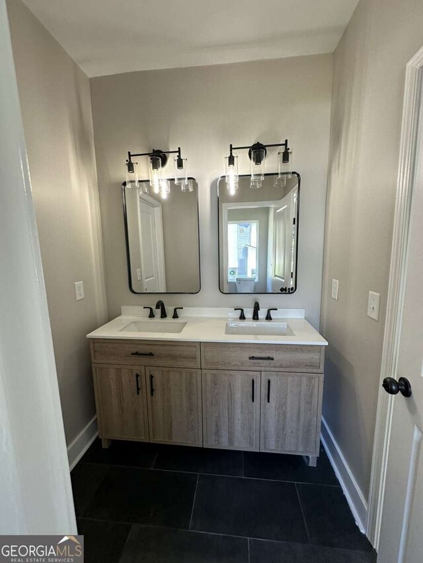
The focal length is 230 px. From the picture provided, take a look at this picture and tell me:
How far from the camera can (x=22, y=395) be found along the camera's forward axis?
1.27 ft

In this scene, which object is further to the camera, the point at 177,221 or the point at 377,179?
the point at 177,221

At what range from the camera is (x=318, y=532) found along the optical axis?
120 cm

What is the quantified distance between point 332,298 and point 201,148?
1.53 m

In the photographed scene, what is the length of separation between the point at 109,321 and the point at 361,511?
81.5 inches

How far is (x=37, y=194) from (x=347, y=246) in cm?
192

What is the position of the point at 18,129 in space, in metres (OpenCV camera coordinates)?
(-0.33, -0.26, 0.39)

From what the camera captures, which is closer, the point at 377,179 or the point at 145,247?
the point at 377,179

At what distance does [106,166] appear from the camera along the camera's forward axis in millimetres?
1908

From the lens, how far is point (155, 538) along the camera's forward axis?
3.92 ft

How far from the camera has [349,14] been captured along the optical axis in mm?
1370

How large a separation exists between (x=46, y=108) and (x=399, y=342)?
231cm

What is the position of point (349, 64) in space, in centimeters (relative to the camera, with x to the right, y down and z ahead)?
(84, -132, 139)

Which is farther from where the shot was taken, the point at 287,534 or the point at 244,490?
the point at 244,490

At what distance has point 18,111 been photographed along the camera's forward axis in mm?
389

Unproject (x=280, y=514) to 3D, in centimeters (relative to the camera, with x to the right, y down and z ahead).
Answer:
(39, 132, 129)

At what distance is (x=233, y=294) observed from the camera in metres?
1.94

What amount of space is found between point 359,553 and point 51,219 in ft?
8.21

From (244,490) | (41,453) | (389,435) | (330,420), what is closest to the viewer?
(41,453)

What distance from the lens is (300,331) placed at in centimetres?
162

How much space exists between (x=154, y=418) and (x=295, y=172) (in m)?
2.09

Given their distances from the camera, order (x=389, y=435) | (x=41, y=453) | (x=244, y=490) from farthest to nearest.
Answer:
(x=244, y=490) > (x=389, y=435) > (x=41, y=453)

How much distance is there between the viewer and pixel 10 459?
0.37m
